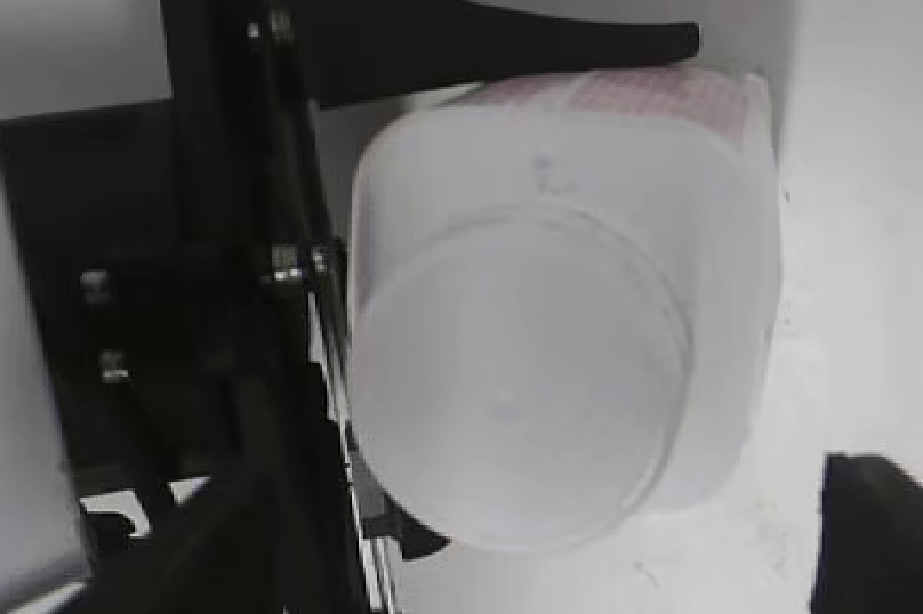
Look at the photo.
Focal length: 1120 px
- how far is the hand from the cap at the finger tips
Use cm. Roughly is fine.
= 2
